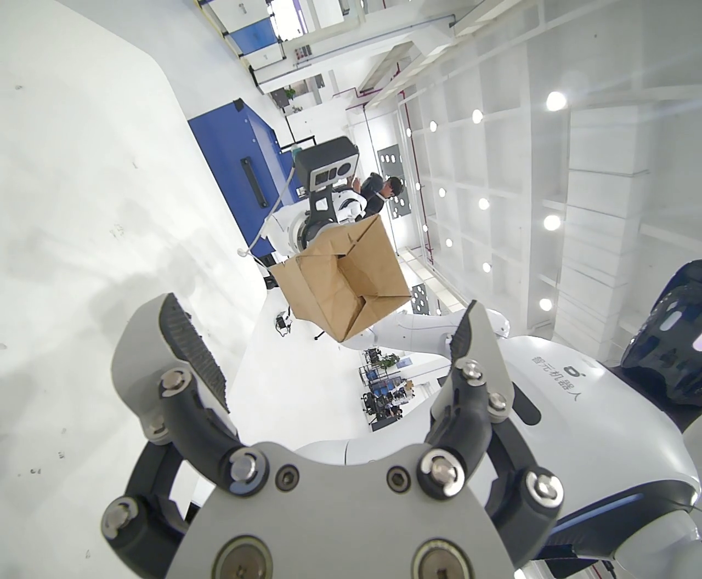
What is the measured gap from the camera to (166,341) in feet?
0.26

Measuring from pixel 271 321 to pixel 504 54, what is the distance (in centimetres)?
477.0

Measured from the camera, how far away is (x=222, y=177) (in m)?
0.71

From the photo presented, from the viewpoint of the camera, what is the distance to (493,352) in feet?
0.30

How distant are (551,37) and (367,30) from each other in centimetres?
303.3

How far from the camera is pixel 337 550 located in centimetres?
4.6

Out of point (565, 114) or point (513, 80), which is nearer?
point (565, 114)

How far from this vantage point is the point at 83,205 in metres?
0.27

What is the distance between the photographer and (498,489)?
7.0cm

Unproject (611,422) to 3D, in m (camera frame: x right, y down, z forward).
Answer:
(0.306, 0.142, 0.271)

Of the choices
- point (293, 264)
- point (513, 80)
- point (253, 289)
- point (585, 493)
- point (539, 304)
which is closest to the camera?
point (293, 264)

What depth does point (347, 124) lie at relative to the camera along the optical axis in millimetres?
6026

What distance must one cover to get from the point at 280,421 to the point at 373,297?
2281 mm

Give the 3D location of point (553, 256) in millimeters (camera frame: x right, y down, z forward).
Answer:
(3378, -636, 4044)

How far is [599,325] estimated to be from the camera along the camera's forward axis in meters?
3.61

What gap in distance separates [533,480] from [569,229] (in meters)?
4.84

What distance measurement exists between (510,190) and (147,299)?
5.14 m

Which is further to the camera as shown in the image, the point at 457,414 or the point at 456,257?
the point at 456,257

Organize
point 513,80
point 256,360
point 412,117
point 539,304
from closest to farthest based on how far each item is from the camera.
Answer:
point 256,360 → point 513,80 → point 539,304 → point 412,117

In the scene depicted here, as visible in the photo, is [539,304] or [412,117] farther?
[412,117]

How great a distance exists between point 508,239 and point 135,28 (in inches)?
213.20

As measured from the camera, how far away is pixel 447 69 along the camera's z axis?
4.55 metres

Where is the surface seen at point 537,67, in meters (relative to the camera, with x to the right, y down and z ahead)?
(2.465, -2.896, 3.018)
